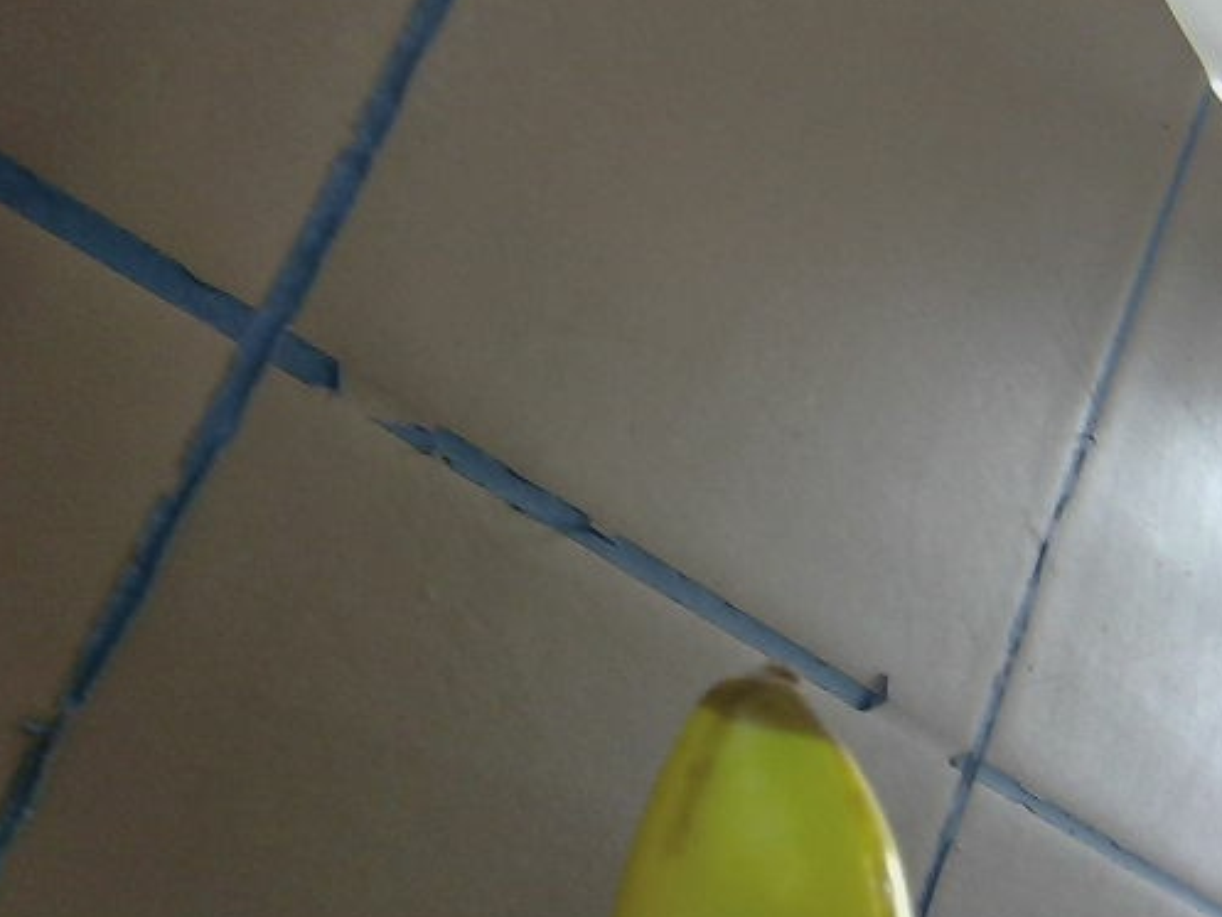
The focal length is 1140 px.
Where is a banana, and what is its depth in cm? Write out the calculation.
Position in the image: (763, 893)
Opposite edges: (638, 839), (891, 839)
Apparent size = 891 - 638 = 253 px
Physical size: about 5.0 cm
Distance = focal length * physical size / apparent size = 1140 * 5.0 / 253 = 22.5 cm
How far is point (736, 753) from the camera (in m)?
0.230
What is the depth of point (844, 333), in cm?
46.1
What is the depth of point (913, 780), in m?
0.521
